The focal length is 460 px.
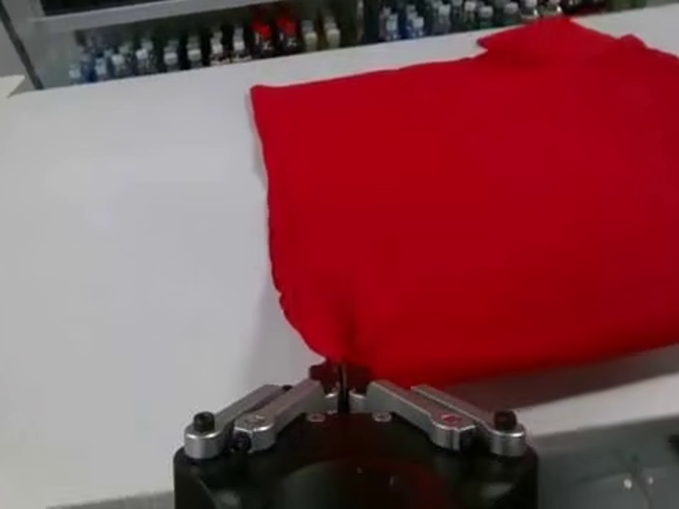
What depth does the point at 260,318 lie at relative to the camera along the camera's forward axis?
338mm

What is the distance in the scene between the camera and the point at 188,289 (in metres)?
0.36

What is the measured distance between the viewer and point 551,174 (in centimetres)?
40.8

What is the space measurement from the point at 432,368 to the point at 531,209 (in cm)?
17.0

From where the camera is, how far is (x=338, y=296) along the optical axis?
32.3cm

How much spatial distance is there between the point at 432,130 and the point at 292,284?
23.8cm

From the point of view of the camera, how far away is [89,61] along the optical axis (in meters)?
1.41

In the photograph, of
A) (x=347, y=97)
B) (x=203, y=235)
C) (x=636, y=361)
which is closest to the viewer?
(x=636, y=361)

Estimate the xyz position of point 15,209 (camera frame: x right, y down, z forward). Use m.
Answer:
(-0.334, -0.046, 0.448)

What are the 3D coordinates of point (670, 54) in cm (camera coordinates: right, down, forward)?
(38.3, -23.2, 55.5)

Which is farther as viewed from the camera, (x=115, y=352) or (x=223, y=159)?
(x=223, y=159)

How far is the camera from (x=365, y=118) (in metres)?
0.50

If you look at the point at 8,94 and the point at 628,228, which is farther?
the point at 8,94

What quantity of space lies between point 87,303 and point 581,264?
1.242 feet

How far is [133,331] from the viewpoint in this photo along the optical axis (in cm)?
33.4

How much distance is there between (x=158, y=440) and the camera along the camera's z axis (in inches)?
10.74

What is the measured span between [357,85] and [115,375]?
1.394ft

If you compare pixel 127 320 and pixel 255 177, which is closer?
pixel 127 320

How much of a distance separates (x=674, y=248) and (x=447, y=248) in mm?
162

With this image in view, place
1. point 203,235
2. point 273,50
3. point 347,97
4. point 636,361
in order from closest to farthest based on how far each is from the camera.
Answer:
1. point 636,361
2. point 203,235
3. point 347,97
4. point 273,50

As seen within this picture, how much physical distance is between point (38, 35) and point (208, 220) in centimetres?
127.4

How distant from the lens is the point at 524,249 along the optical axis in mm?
347

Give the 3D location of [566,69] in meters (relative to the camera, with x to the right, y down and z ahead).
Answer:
(0.263, -0.215, 0.549)
